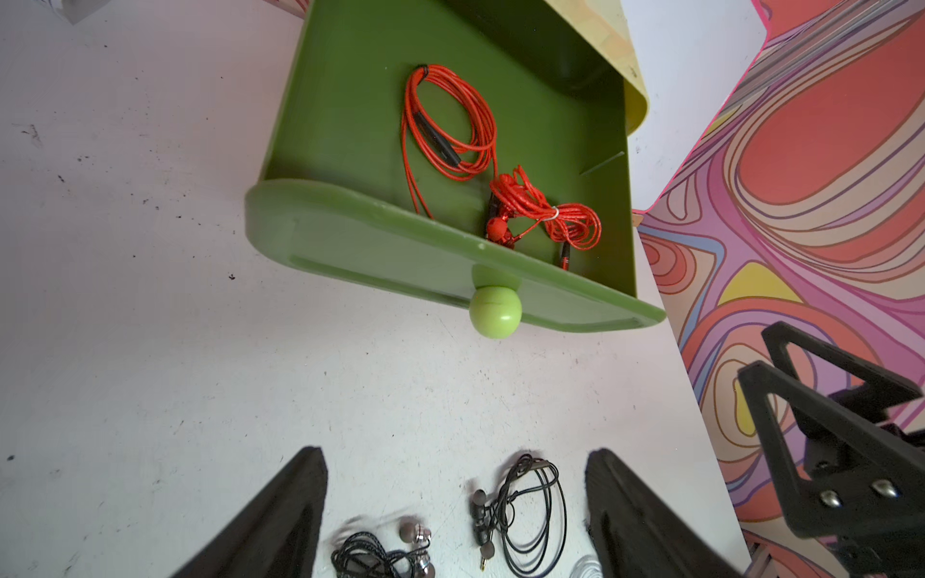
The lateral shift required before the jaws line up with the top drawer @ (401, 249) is 2.1 centimetres left.
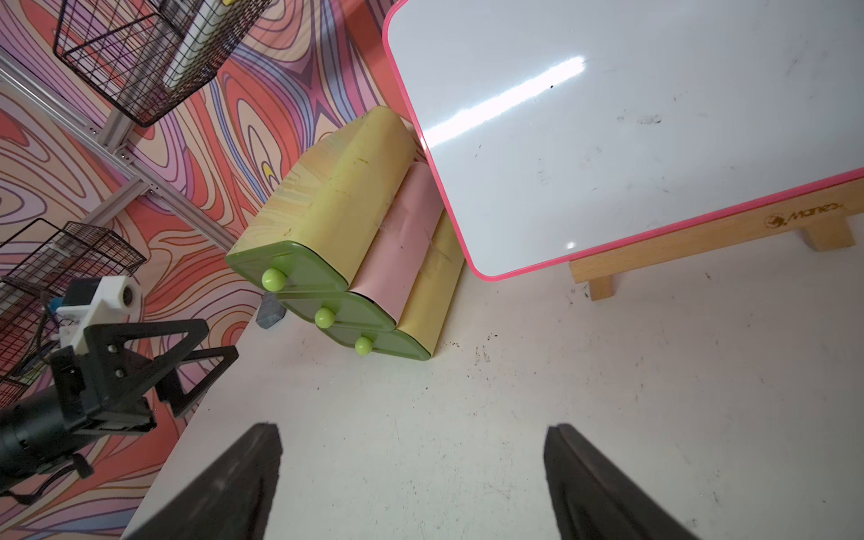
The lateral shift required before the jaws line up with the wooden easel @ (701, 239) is 22.9 centimetres right.
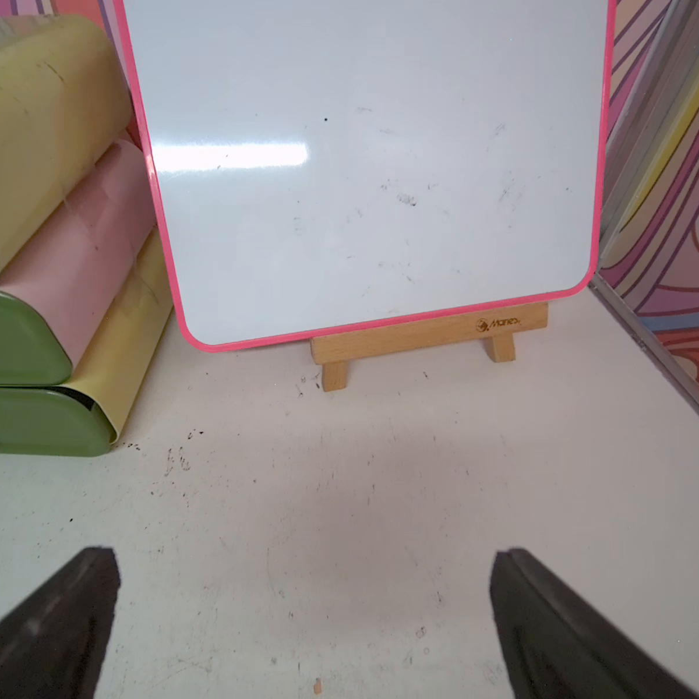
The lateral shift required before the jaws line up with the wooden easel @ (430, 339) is 9.3 centimetres right.
